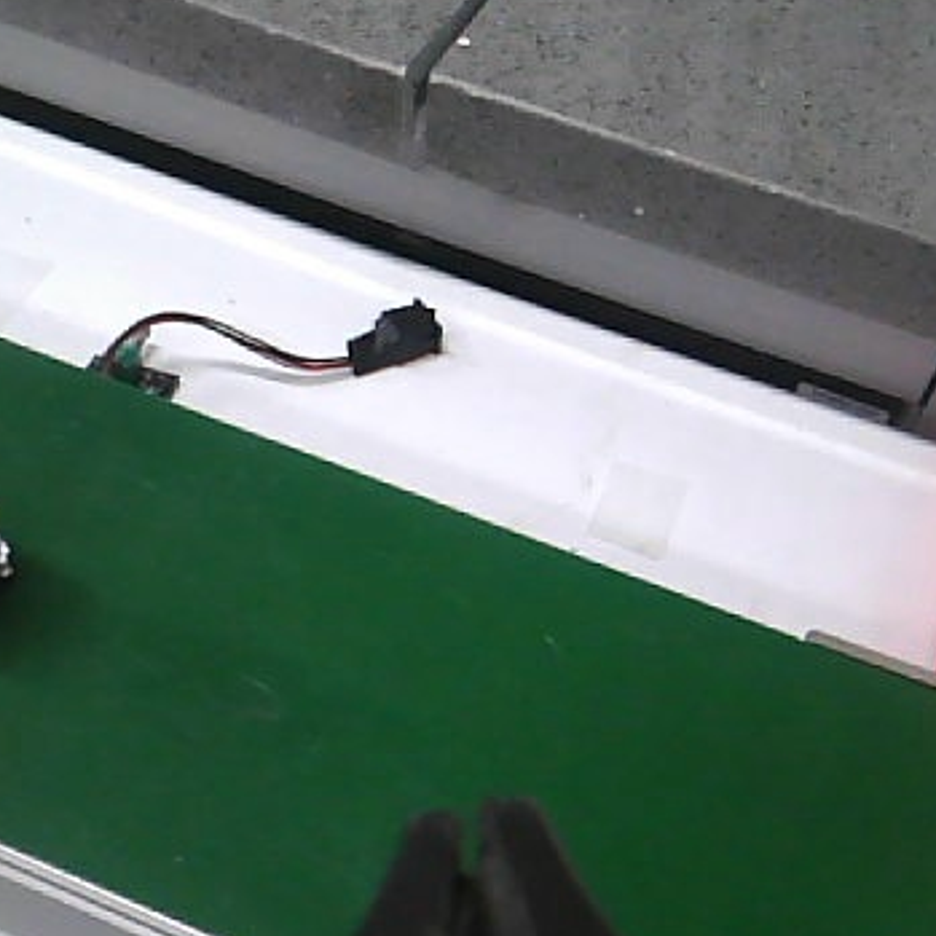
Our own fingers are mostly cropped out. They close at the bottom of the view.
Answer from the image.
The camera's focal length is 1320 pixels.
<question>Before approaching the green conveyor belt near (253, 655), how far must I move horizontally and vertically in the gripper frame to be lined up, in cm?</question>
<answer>left 6.3 cm, down 8.5 cm</answer>
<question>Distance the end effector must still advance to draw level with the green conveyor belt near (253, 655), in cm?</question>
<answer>23.4 cm</answer>
